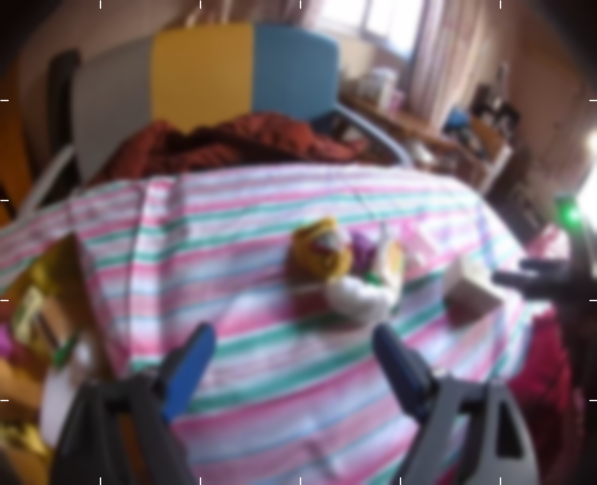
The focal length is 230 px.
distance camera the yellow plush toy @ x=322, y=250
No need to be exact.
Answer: ~22 centimetres
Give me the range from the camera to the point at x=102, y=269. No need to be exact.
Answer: ~21 centimetres
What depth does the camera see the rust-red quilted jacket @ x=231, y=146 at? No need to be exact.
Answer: ~44 centimetres
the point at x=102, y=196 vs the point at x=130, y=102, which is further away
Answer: The point at x=130, y=102
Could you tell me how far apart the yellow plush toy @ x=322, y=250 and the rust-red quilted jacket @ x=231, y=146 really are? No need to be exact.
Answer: ~36 centimetres
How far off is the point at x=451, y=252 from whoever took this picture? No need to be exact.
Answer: ~34 centimetres
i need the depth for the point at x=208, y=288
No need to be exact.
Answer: ~23 centimetres
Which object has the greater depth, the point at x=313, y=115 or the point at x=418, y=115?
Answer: The point at x=418, y=115
